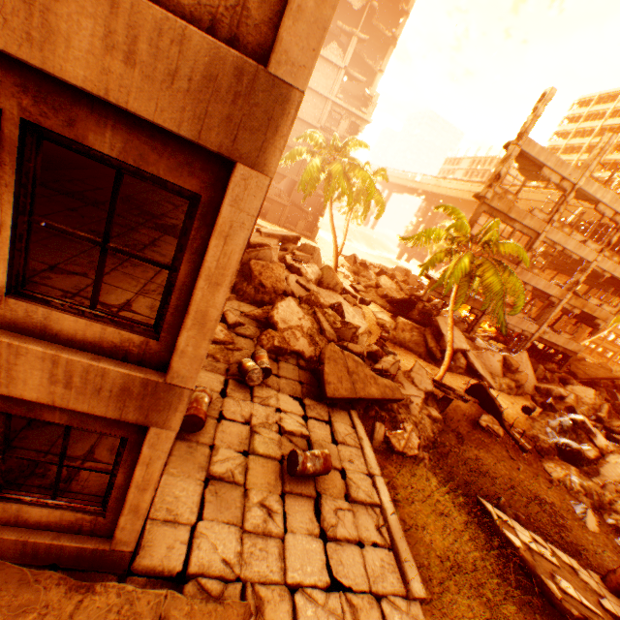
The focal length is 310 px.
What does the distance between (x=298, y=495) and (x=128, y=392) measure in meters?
5.02

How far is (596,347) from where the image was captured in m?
57.5

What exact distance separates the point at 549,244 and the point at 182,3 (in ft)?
81.8

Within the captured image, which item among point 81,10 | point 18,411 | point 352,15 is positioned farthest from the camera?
point 352,15

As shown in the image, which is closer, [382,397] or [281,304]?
[382,397]

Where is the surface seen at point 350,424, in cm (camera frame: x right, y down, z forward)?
(126, 361, 974)

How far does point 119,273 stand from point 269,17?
13.7ft

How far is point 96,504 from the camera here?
428cm

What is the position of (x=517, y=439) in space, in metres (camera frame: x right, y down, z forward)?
(9.75, 6.07, 14.54)

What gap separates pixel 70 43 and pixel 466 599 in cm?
1024

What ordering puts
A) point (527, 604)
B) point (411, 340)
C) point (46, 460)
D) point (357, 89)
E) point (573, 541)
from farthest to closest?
point (357, 89), point (411, 340), point (573, 541), point (527, 604), point (46, 460)

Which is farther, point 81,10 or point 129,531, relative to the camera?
point 129,531

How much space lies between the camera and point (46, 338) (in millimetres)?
3100

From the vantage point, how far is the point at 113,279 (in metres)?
4.77

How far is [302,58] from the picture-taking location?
2.29 metres

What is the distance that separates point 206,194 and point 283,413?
24.2 ft

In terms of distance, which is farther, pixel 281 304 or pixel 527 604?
pixel 281 304

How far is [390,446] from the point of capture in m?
9.63

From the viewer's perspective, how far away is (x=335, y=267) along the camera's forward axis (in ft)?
85.7

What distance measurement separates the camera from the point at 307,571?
5523 millimetres

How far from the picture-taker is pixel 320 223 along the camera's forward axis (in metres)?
76.5

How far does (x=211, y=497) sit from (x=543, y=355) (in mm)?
30515

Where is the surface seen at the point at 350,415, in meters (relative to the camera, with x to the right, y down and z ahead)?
(1.31, 3.44, 10.13)
